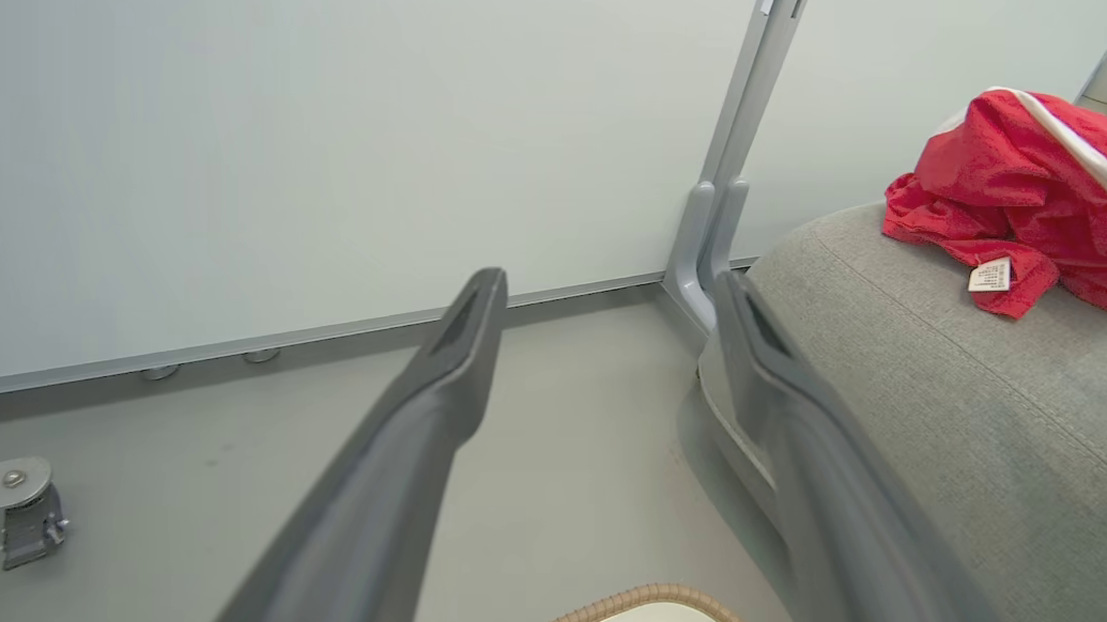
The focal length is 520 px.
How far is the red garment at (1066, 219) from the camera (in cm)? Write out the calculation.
Real size ≈ 13.4 cm
Endpoints: (1038, 297), (1105, 117)
Size in pixels = √((1105 - 1038)² + (297 - 117)²) = 192 px
Depth = focal length × real size / size in pixels = 520 × 13.4 / 192 = 36.3 cm
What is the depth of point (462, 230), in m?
0.62
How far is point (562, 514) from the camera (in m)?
0.56
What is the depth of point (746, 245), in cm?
90.0
